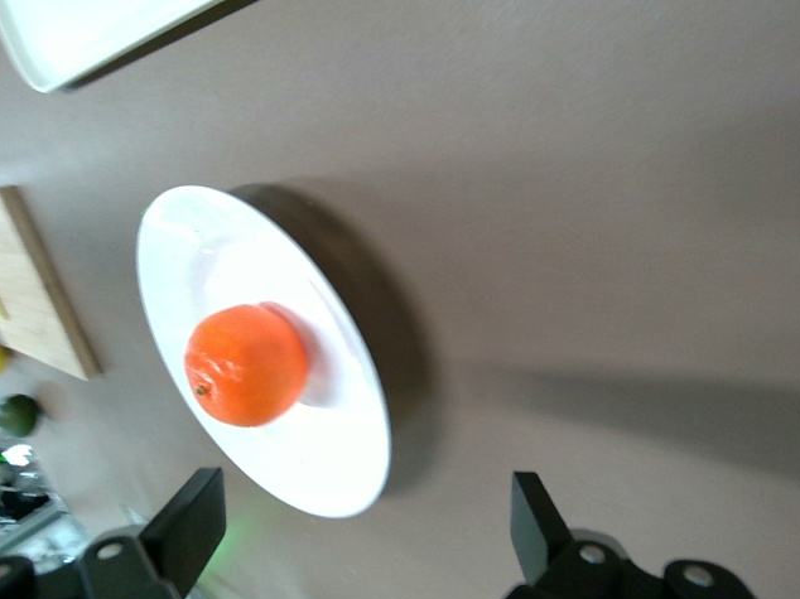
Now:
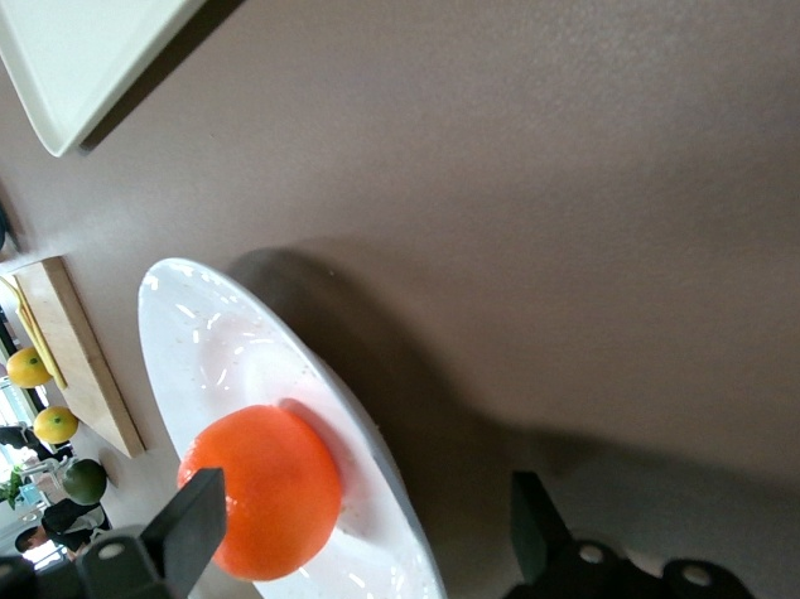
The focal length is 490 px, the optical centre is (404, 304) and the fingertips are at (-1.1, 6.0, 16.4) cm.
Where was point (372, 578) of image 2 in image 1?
[327, 432]
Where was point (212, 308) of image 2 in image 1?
[210, 228]
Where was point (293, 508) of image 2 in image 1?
[276, 373]
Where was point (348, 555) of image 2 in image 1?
[307, 418]
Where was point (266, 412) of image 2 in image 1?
[253, 309]
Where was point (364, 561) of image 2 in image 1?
[320, 421]
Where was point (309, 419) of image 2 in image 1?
[286, 315]
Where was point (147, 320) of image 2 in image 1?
[145, 238]
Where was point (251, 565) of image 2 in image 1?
[244, 412]
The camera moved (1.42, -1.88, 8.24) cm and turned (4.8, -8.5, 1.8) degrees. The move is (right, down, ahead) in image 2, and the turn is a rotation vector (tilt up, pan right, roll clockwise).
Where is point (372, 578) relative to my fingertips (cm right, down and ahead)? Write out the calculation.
Match in image 1: (327, 432)
Lens distortion: small
Corrected for the turn = (327, 432) rotated by (-4.8, 8.5, -1.8) degrees = (404, 476)
Disparity in y = 476 - 578 = -102 px
Pixels from centre = 476 - 304 = 172 px
Depth = (focal length * move down - pixels from centre * move ahead) / disparity = (490 * (-1.88) - 172 * 8.24) / (-102) = (-921.2 - 1417.28) / (-102) = -2338.48 / (-102) = 22.9 cm
Right of the camera = (x - centre x) * depth / focal length = (372 - 404) * 22.9 / 490 = -1.5 cm
Down from the camera = (y - centre y) * depth / focal length = (578 - 304) * 22.9 / 490 = 12.8 cm
Offset = (right, down, depth) - fingertips = (-1.5, 12.8, 22.9) - (-1.1, 6.0, 16.4) = (-0.4, 6.8, 6.5) cm
Between the fingers? no
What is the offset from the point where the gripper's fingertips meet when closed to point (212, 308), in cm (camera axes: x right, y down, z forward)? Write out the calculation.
Match in image 1: (210, 228)
Lens distortion: small
Corrected for the turn = (210, 228) rotated by (-4.8, 8.5, -1.8) degrees = (290, 277)
Disparity in x = 290 - 212 = 78 px
Pixels from centre = 290 - 404 = -114 px
Depth = (focal length * move right - pixels from centre * move ahead) / disparity = (490 * 1.42 - (-114) * 8.24) / 78 = (695.8 - (-939.36)) / 78 = 1635.16 / 78 = 21.0 cm
Right of the camera = (x - centre x) * depth / focal length = (212 - 404) * 21.0 / 490 = -8.2 cm
Down from the camera = (y - centre y) * depth / focal length = (308 - 304) * 21.0 / 490 = 0.2 cm
Offset = (right, down, depth) - fingertips = (-8.2, 0.2, 21.0) - (-1.1, 6.0, 16.4) = (-7.1, -5.8, 4.6) cm
Between the fingers? no
